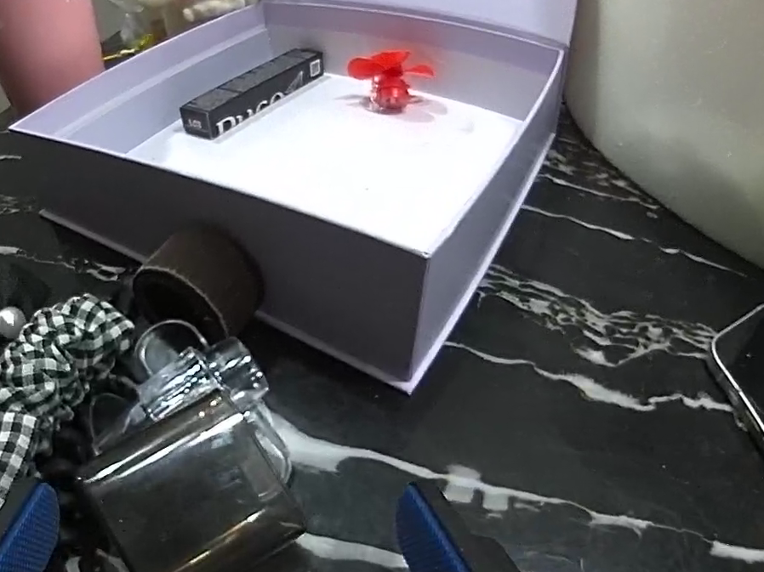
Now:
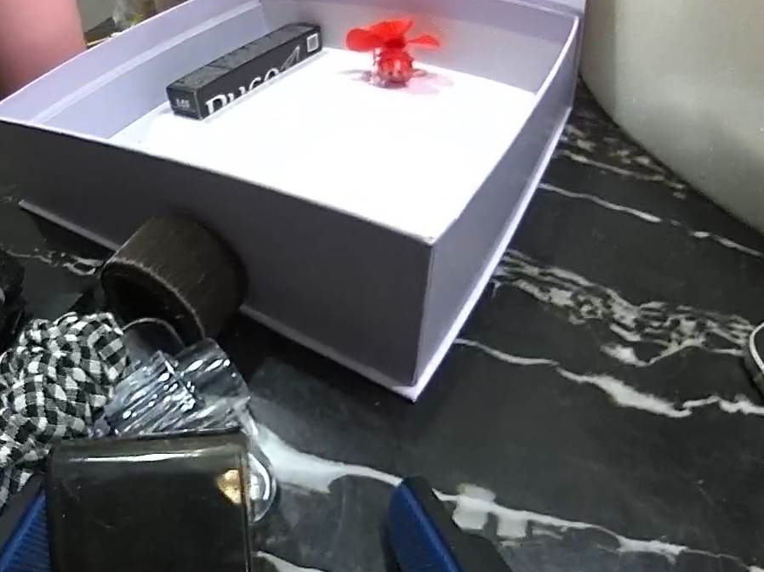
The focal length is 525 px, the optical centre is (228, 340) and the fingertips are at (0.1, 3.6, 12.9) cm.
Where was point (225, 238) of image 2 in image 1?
[245, 249]
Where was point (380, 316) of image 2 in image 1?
[380, 321]
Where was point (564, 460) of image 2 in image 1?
[541, 445]
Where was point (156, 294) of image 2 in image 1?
[186, 298]
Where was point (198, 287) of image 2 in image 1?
[225, 292]
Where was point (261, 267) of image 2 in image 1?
[275, 276]
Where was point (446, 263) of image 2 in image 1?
[439, 274]
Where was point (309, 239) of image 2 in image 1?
[317, 251]
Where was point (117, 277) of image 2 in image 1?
[150, 282]
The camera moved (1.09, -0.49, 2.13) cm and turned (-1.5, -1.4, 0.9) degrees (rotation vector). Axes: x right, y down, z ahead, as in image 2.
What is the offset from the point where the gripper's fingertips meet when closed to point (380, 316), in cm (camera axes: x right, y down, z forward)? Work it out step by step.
Same point in image 1: (380, 321)
Lens distortion: too large to triangulate
Estimated depth ≈ 13.3 cm
Right of the camera = (x − centre x) × depth ÷ focal length = (380 − 228) × 13.3 ÷ 525 = 3.9 cm
Down from the camera = (y − centre y) × depth ÷ focal length = (316 − 340) × 13.3 ÷ 525 = -0.6 cm
From the fingertips = (right, down, depth) − fingertips = (3.9, -0.6, 13.3) − (0.1, 3.6, 12.9) = (3.8, -4.2, 0.4) cm
Between the fingers? no
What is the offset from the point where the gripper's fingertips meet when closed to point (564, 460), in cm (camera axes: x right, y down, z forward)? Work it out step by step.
Same point in image 1: (541, 445)
Lens distortion: too large to triangulate
Estimated depth ≈ 12.3 cm
Right of the camera ≈ 9.4 cm
Down from the camera ≈ 3.4 cm
From the fingertips = (right, down, depth) − fingertips = (9.4, 3.4, 12.3) − (0.1, 3.6, 12.9) = (9.3, -0.2, -0.6) cm
Between the fingers? no
